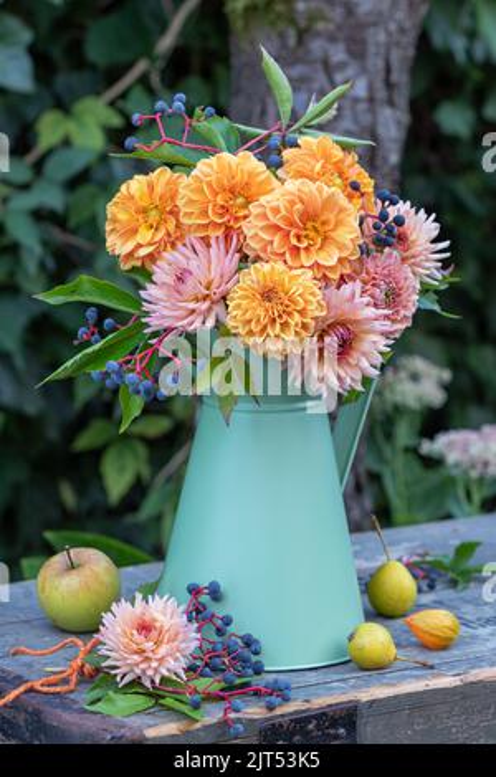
In this picture, how far from the camera is the pink dahlia flower seen at (344, 343)? Roughly is fine. Say it as you would aloud.
=> one hundred seventy-five centimetres
the camera and the mint green jug seen at (271, 526) less than 390 centimetres apart? True or false?
=> true
What is the depth value of the green apple seen at (78, 587)? Roughly is fine. Say it as you would aloud.
=> one hundred eighty-eight centimetres
How far off is the mint green jug seen at (271, 526) from the yellow pear seen at (391, 586)? Roughly is fine. Say it as you would aloud.
=> seventeen centimetres
